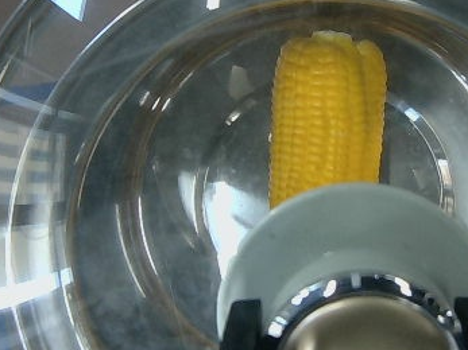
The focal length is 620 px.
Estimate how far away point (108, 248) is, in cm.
26.2
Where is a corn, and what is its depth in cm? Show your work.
Location: (329, 76)
Opposite edges: (273, 117), (382, 122)
Apparent size = √((382 - 273)² + (122 - 117)²) = 109 px
True size ≈ 4.8 cm
Distance from the camera = focal length × true size / apparent size = 620 × 4.8 / 109 = 27.3 cm
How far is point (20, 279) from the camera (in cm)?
22.0
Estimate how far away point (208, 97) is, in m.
0.287
